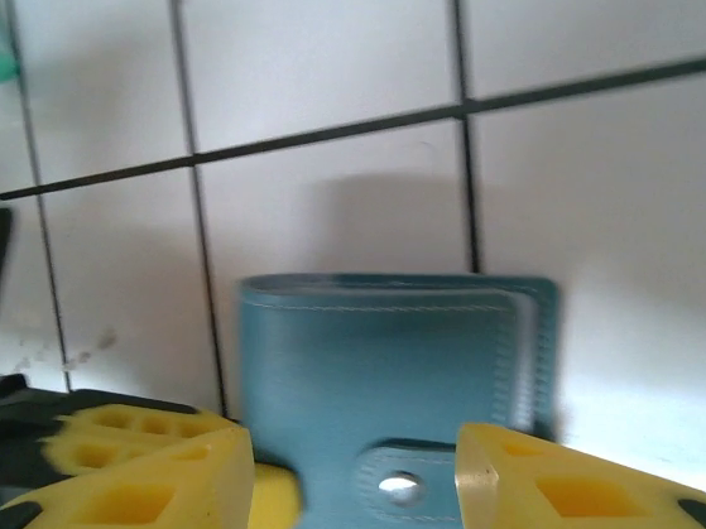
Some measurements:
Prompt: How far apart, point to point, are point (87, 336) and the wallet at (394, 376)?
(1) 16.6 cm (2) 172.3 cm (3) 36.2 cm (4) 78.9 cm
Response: 1

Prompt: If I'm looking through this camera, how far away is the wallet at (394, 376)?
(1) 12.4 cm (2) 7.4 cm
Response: 1

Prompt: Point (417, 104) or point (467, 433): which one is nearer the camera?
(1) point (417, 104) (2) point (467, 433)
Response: 2

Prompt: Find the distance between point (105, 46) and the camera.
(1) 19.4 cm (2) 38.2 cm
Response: 1

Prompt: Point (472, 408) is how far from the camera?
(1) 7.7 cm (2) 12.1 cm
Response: 2

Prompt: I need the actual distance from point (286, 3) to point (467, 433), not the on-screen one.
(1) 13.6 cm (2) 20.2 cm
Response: 1

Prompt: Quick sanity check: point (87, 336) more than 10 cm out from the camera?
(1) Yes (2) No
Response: 1

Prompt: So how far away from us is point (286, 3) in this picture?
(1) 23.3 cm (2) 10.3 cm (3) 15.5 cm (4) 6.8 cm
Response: 3

